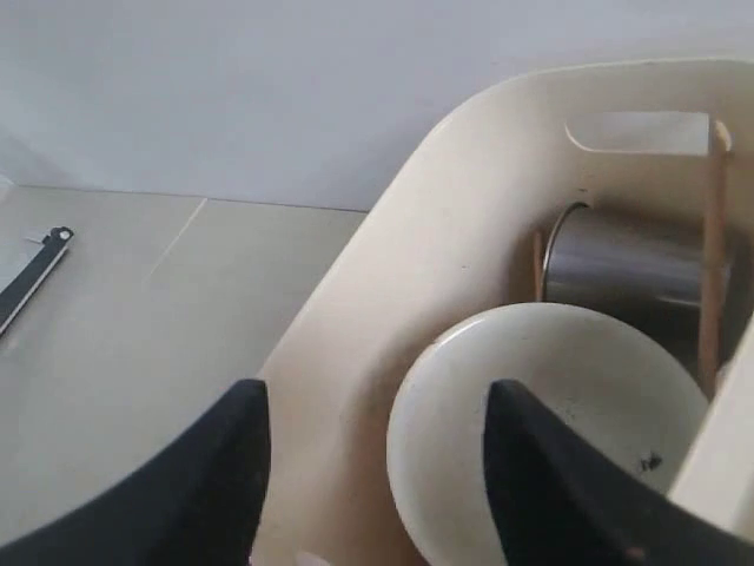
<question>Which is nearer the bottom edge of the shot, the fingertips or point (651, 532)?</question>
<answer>point (651, 532)</answer>
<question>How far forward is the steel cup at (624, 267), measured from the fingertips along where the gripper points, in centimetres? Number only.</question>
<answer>16.5</answer>
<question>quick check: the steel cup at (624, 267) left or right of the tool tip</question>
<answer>right</answer>
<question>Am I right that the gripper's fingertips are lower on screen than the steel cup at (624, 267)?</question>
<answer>yes</answer>
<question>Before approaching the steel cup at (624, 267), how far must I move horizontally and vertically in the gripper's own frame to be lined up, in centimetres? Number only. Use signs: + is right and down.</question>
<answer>(+12.3, +3.0)</answer>
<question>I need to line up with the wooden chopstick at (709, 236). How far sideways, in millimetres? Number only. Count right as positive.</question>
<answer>+155</answer>
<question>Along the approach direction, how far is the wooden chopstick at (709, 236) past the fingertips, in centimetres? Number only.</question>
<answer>15.5</answer>
